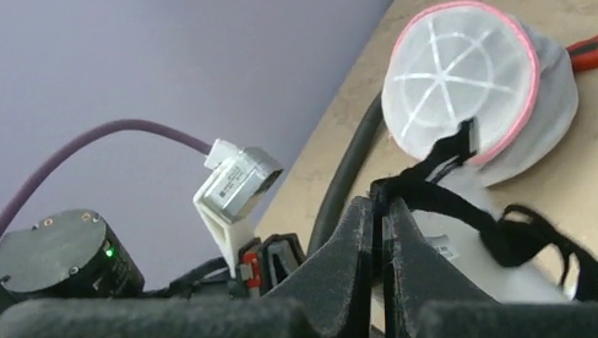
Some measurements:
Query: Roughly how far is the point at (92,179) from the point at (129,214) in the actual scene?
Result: Straight line: 6.7 centimetres.
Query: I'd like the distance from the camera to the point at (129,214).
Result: Its depth is about 76.0 centimetres.
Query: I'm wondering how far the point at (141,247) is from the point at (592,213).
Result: Approximately 58.3 centimetres.
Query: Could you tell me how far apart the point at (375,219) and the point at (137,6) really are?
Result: Just about 70.4 centimetres.
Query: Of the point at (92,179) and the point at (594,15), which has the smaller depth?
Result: The point at (594,15) sits closer.
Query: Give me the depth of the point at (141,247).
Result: 76.9 centimetres.
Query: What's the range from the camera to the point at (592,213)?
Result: It's roughly 40.2 centimetres from the lens.
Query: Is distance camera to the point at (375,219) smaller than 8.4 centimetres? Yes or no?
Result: No.
